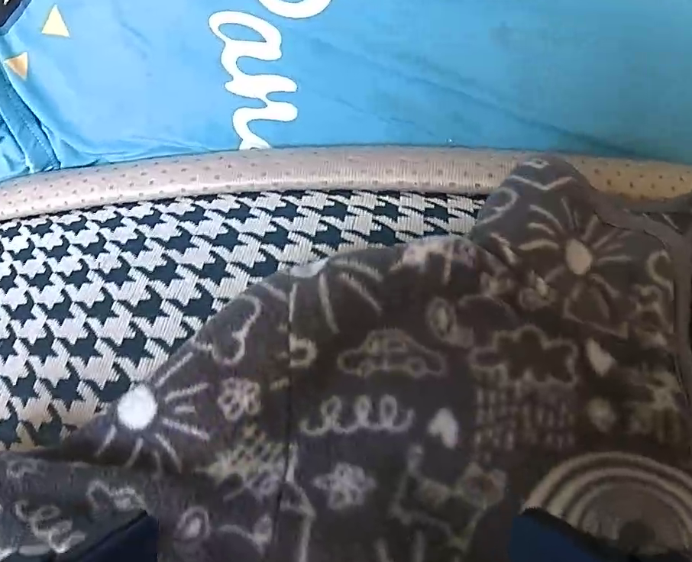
Prompt: Checking: how far is the point at (480, 534) from my camera right now?
Response: 15.3 cm

Prompt: Checking: how far is the point at (691, 105) from my camera right now?
Response: 27.2 cm

Prompt: Checking: how far is the point at (593, 239) from my camera right now?
Response: 21.4 cm

Prompt: Checking: how far is the point at (240, 298) from my camera right now?
Response: 20.4 cm

Prompt: Checking: how far is the point at (273, 539) from my camera right now?
Response: 14.5 cm

